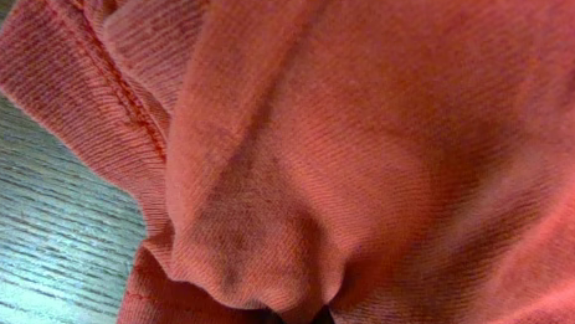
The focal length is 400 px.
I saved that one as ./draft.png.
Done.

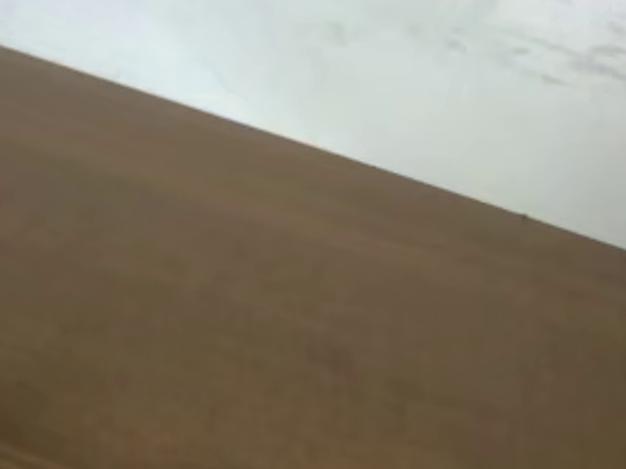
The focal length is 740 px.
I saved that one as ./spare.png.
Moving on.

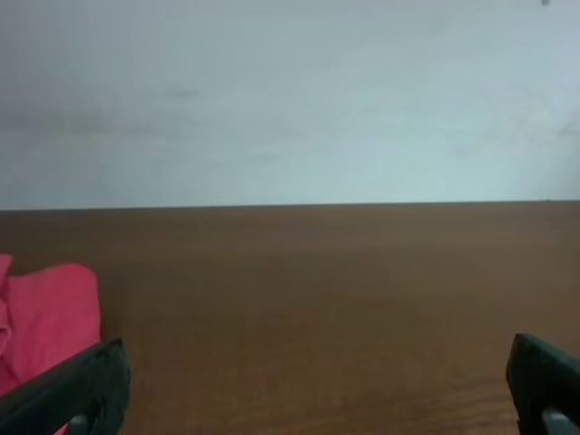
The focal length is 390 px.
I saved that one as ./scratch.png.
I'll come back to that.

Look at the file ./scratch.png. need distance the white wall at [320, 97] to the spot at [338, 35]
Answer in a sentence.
In the real scene, the white wall at [320, 97] and the spot at [338, 35] are separated by 3.4 inches, point to point.

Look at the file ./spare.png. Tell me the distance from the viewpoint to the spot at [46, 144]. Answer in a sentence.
Relative to the camera, the spot at [46, 144] sits at a depth of 20.5 inches.

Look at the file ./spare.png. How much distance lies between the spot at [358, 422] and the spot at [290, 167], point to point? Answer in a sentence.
The vector from the spot at [358, 422] to the spot at [290, 167] has a length of 10.8 inches.

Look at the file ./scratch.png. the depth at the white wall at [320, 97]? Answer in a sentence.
The scene depth at the white wall at [320, 97] is 22.6 inches.

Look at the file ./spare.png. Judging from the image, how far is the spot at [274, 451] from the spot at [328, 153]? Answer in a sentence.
The real-world distance between the spot at [274, 451] and the spot at [328, 153] is approximately 13.5 inches.

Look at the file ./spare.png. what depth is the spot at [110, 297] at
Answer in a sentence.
Along the camera's viewing axis, the spot at [110, 297] is 15.5 inches out.

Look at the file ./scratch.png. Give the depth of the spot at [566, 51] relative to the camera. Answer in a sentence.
The estimated depth of the spot at [566, 51] from the camera is 23.2 inches.

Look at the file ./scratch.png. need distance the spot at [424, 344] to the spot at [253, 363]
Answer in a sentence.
Taking depth into account, the spot at [424, 344] and the spot at [253, 363] are 6.5 inches apart.

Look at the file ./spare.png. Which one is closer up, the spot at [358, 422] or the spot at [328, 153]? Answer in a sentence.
Of the spot at [358, 422] and the spot at [328, 153], the lower depth value goes to the spot at [358, 422].

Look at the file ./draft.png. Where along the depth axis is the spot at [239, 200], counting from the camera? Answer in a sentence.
Along the camera's viewing axis, the spot at [239, 200] is 3.6 inches out.

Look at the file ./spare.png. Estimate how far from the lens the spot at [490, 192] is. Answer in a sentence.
The distance between the lens and the spot at [490, 192] is 24.5 inches.

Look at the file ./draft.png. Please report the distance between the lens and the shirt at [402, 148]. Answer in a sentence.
The camera sees the shirt at [402, 148] at a depth of 3.4 inches.

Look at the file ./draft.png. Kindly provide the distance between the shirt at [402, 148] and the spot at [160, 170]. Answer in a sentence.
The vector from the shirt at [402, 148] to the spot at [160, 170] has a length of 2.3 inches.

